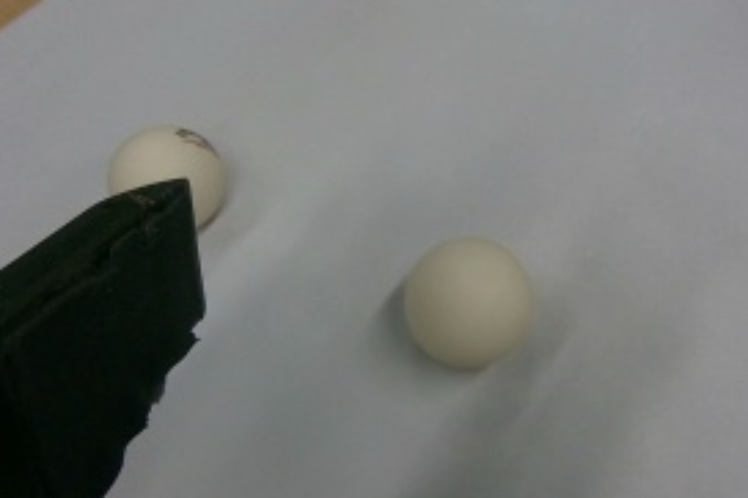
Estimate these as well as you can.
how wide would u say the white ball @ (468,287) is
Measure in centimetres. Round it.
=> 4 cm
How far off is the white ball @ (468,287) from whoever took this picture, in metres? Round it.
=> 0.17 m
